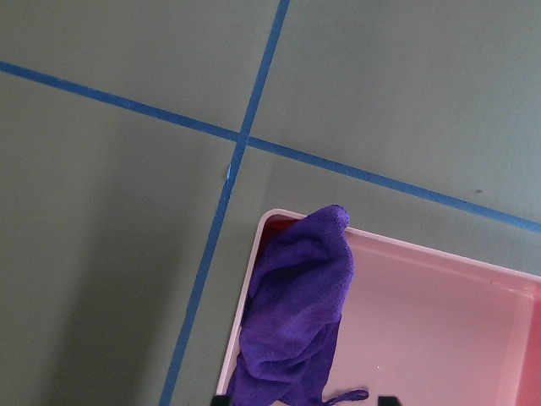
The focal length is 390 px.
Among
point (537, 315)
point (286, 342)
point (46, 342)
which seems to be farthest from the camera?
point (537, 315)

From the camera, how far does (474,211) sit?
1.406ft

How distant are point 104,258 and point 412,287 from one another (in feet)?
1.05

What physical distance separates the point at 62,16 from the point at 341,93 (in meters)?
0.30

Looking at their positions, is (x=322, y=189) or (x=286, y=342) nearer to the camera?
(x=286, y=342)

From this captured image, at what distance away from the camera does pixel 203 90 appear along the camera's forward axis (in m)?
0.41

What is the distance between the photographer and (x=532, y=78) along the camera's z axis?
447mm

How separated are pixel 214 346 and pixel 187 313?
0.141ft

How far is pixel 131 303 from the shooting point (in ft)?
1.27

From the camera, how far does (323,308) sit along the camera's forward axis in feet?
1.02

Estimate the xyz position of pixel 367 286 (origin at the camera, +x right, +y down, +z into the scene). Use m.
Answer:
(0.101, 0.089, 0.409)

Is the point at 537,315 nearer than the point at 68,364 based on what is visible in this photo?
No

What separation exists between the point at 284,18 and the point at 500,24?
0.823 ft

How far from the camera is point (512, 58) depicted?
1.463ft

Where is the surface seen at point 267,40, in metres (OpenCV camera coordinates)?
(-0.003, -0.173, 0.419)

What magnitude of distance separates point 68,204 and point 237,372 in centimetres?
23.3

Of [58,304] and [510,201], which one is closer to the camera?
[58,304]

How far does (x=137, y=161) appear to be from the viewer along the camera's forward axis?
1.303 ft

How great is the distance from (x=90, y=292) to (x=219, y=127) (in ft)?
0.69

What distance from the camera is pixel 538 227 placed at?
0.43 meters

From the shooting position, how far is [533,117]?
1.455ft

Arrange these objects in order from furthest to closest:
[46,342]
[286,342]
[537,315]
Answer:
[537,315], [46,342], [286,342]

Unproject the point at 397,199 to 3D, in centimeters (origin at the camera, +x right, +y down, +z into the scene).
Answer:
(13.7, -0.3, 42.1)
